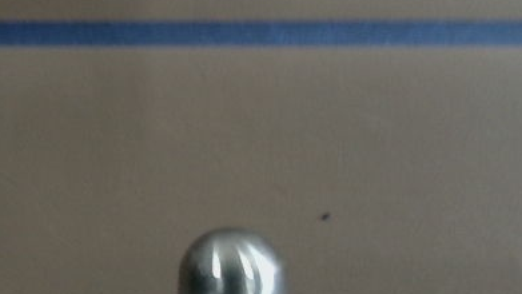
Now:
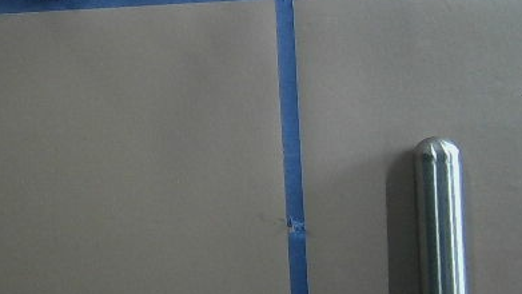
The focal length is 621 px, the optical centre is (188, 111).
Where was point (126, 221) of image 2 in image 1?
out of view
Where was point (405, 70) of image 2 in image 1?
[130, 165]
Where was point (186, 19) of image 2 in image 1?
out of view
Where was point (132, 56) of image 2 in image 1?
out of view
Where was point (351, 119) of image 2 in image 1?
[43, 236]
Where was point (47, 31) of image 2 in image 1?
out of view
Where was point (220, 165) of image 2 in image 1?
out of view
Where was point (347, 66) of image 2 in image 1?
[44, 153]
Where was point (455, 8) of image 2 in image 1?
[214, 77]
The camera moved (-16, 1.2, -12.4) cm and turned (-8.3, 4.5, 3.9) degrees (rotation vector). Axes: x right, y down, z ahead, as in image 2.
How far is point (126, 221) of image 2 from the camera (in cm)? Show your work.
Match in image 1: out of view, so can't triangulate
Estimated depth ≈ 34.8 cm
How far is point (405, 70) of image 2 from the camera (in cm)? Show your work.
Match in image 1: (130, 165)
Lens distortion: small
With the camera's turn undone = (130, 165) rotated by (8.3, -4.5, -3.9) degrees = (81, 81)
Disparity in x = 81 - 405 = -324 px
Pixels from centre = 81 - 188 = -107 px
Depth = (focal length · move right - pixels from centre · move ahead) / disparity = (621 · (-16) - (-107) · (-12.4)) / (-324) = (-9936 - 1326.8) / (-324) = -11262.8 / (-324) = 34.8 cm
